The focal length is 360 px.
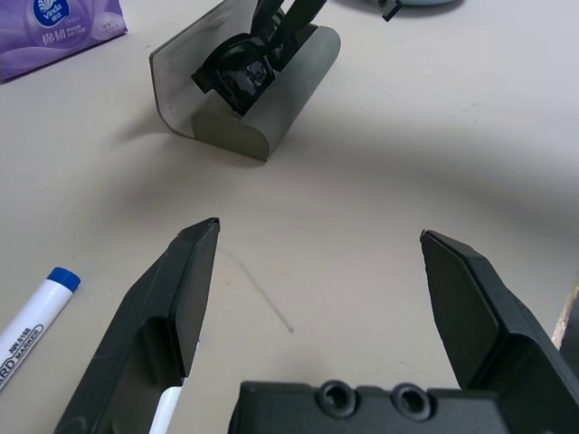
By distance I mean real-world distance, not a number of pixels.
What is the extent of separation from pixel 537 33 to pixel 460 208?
293 millimetres

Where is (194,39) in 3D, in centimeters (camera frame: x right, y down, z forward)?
(-6.7, -12.7, 25.0)

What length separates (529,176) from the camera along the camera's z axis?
24.5 cm

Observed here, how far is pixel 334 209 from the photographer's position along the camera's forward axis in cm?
22.1

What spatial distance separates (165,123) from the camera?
0.256 metres

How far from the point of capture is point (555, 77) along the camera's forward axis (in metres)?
0.327

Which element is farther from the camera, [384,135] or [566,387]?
[384,135]

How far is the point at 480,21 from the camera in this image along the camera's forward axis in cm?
39.3

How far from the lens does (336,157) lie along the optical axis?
0.249 metres

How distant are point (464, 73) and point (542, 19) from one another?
17.3 cm

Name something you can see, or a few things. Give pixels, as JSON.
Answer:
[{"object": "open grey glasses case", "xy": [291, 89]}]

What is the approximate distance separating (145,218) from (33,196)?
73 mm

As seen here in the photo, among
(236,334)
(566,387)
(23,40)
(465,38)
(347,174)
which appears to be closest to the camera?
(566,387)

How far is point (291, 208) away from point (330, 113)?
102 millimetres

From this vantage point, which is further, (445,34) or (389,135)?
(445,34)

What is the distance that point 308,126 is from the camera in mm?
270

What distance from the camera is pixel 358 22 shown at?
0.382m

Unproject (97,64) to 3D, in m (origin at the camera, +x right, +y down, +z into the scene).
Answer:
(-0.168, -0.135, 0.309)
